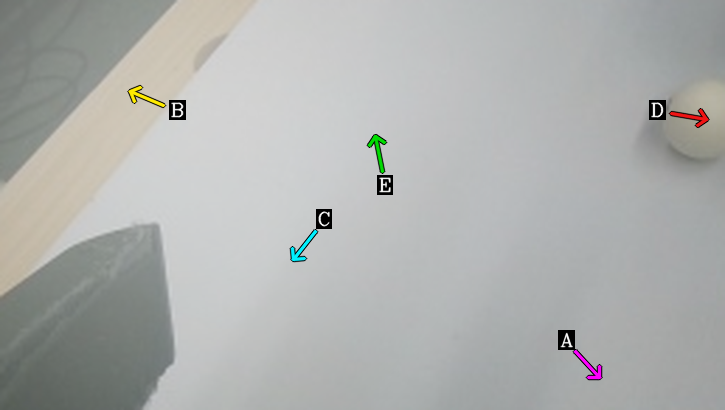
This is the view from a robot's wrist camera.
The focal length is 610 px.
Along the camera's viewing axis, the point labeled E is 14.5 in out.
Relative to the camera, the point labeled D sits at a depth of 11.1 in.
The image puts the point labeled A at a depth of 10.3 in.
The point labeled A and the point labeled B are 15.1 in apart.
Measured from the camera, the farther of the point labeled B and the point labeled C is the point labeled B.
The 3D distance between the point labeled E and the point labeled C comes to 3.6 in.
